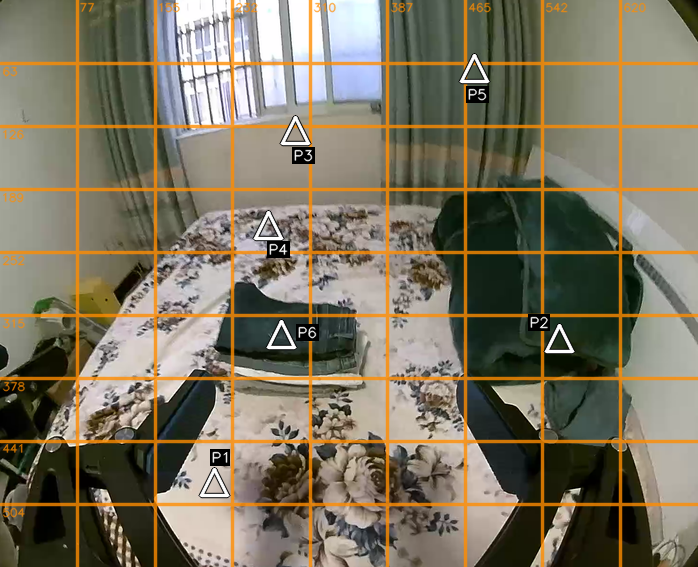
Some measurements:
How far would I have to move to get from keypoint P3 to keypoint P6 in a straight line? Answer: 51.2 inches.
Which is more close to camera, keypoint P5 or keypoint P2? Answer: Keypoint P2.
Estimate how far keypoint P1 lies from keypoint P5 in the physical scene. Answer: 77.1 inches.
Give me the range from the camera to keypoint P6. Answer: 25.0 inches.
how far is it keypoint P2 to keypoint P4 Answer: 50.6 inches.
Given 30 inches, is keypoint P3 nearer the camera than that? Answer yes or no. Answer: No.
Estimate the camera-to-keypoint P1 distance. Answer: 19.1 inches.
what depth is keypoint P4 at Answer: 54.2 inches.
